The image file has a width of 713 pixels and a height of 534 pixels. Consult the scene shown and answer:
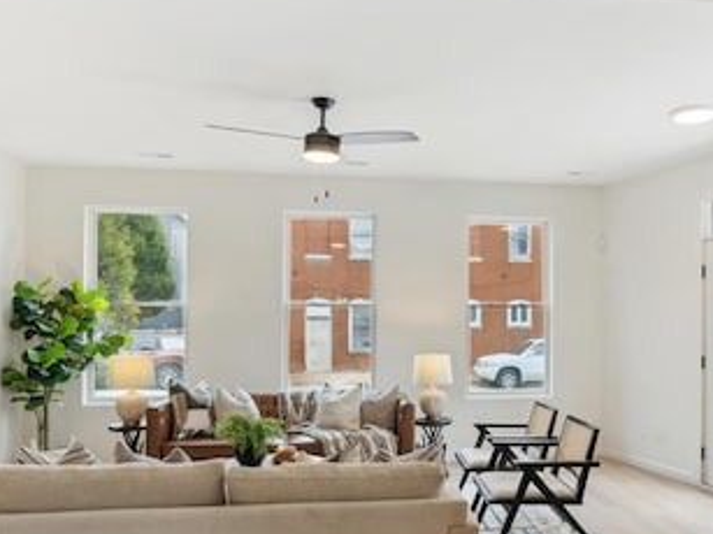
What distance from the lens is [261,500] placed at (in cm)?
287

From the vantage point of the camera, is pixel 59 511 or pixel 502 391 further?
pixel 502 391

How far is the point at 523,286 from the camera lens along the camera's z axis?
24.7 feet

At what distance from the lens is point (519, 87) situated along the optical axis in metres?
4.37

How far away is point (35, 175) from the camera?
7.34 metres

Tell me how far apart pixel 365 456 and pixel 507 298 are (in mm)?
4028

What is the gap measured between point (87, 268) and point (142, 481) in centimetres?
486

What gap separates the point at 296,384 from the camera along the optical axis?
7358 mm

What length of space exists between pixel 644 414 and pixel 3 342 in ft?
19.0

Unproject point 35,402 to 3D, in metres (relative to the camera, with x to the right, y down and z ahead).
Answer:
(-2.67, 1.18, 6.73)

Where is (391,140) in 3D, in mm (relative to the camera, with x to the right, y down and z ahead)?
(244, -786, 4681)

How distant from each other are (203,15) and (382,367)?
14.6ft

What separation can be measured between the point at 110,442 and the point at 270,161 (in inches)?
119

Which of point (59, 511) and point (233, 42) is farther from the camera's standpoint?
point (233, 42)

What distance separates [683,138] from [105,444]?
19.0ft

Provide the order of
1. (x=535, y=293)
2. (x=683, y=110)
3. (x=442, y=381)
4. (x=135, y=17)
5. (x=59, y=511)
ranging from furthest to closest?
(x=535, y=293), (x=442, y=381), (x=683, y=110), (x=135, y=17), (x=59, y=511)

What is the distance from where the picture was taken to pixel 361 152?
635 centimetres

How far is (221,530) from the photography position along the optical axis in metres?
2.78

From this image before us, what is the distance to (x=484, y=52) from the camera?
384 cm

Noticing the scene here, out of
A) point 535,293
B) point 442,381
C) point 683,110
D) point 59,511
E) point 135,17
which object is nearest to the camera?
point 59,511

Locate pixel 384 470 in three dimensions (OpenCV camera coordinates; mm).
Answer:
(122, 818, 2916)

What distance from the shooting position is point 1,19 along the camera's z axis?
149 inches
